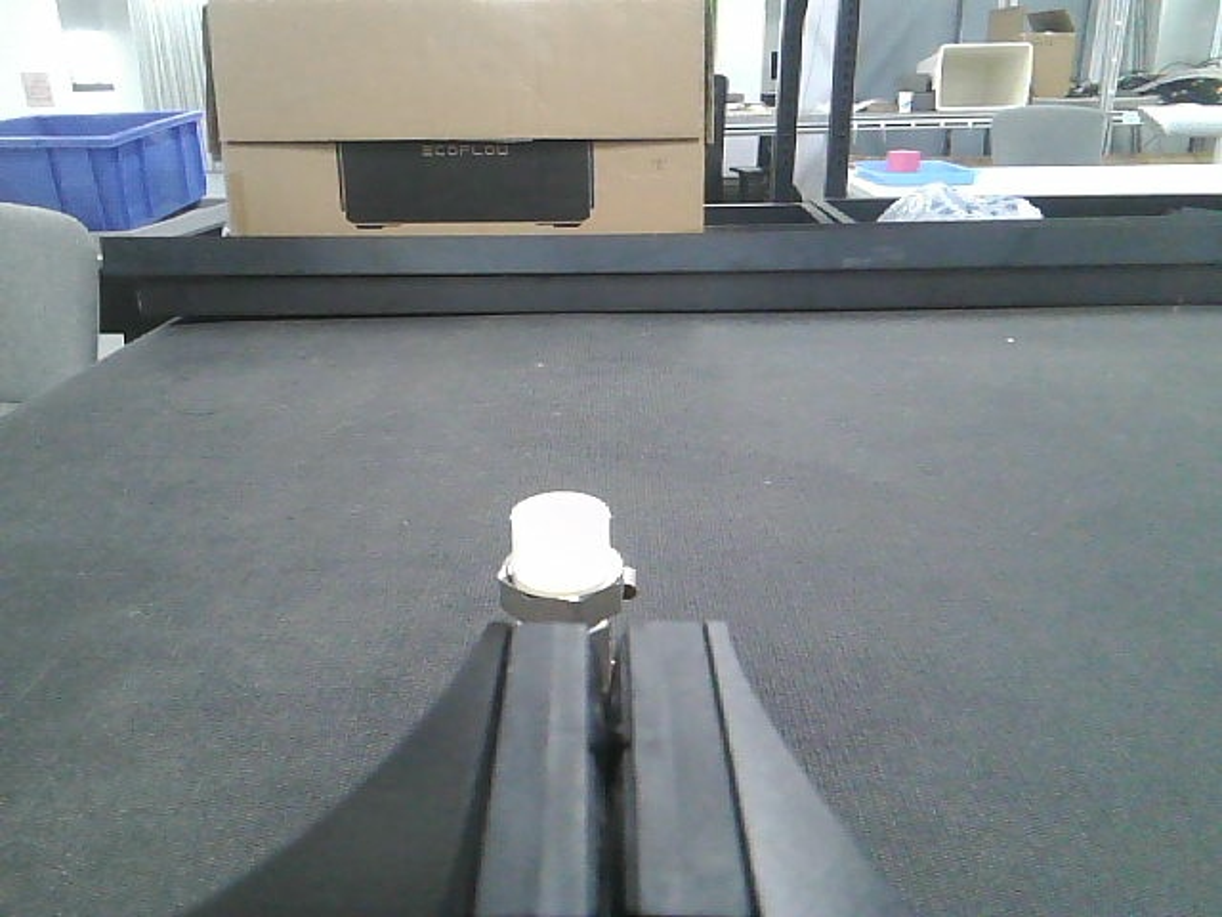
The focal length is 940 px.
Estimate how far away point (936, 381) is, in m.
0.699
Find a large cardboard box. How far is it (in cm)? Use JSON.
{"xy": [459, 77], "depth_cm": 86.1}
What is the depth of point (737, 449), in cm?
58.2
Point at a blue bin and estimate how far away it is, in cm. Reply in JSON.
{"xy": [96, 163], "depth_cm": 125.8}
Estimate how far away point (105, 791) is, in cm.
31.3
